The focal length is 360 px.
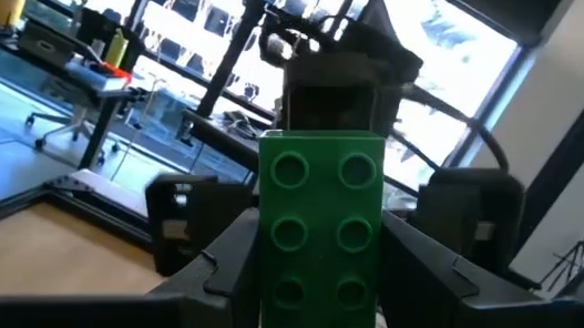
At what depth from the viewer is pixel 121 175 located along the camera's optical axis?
2447 mm

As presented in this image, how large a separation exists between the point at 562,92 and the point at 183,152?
10.755ft

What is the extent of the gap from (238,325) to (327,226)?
0.033 m

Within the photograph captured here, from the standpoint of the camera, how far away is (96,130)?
2036 millimetres

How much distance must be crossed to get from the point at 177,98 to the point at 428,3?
2.374 metres

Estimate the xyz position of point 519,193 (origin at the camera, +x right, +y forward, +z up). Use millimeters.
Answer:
(116, 183, -15)

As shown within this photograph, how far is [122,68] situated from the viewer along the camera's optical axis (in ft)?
7.648

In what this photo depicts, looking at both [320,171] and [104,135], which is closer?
[320,171]

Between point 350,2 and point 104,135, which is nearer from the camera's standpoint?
point 104,135

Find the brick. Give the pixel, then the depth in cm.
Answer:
(319, 238), 9.0 cm

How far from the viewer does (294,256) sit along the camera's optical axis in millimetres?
91

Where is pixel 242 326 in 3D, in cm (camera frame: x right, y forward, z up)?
(-1.0, 6.8, -3.1)

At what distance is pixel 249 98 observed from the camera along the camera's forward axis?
309.5cm

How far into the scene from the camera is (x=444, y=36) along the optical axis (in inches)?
127.08

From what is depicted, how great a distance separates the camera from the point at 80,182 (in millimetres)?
665

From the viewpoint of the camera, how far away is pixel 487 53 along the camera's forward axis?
3256 millimetres

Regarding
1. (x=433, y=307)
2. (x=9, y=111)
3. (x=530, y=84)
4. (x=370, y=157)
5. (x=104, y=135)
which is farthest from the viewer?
(x=530, y=84)

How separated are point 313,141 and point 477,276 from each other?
0.144ft
